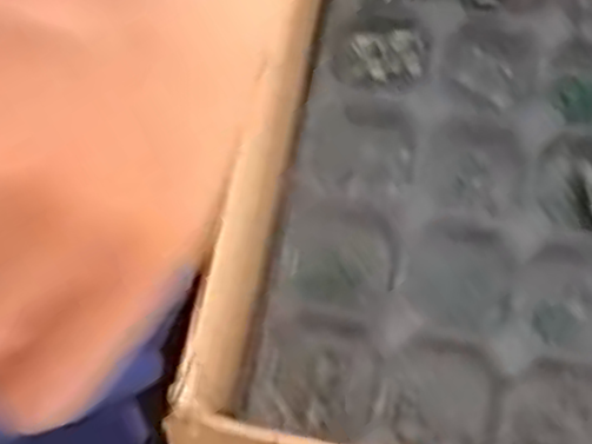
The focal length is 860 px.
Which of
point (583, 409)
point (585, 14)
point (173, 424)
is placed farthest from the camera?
point (585, 14)

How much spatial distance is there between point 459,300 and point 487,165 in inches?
3.86

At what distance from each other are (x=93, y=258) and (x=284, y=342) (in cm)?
45.1

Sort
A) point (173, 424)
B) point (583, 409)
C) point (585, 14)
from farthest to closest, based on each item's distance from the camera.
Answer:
point (585, 14), point (583, 409), point (173, 424)

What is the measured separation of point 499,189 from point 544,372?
0.421 ft

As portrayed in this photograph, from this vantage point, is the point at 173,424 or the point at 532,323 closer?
the point at 173,424

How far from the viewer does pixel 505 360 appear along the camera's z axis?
562mm

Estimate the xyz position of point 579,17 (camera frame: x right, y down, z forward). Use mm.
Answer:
(217, -156, 639)

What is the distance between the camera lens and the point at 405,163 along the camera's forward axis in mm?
618

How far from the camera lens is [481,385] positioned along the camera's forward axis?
22.24 inches

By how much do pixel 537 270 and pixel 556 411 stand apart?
0.092 meters

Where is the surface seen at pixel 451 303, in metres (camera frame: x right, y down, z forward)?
(0.107, 0.055, 0.595)

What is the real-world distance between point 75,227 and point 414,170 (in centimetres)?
49.6

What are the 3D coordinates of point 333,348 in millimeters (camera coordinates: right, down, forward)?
(25, 82, 578)

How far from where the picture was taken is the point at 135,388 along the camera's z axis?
438 millimetres

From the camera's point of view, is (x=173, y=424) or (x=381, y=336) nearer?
(x=173, y=424)

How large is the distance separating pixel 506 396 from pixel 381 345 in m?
0.086

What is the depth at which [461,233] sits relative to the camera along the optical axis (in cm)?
60.4

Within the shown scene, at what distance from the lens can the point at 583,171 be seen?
588 millimetres

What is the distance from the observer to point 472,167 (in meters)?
0.614

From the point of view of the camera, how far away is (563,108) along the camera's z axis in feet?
1.975

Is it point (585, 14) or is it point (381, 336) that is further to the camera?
point (585, 14)

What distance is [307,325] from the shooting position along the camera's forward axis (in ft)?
1.918
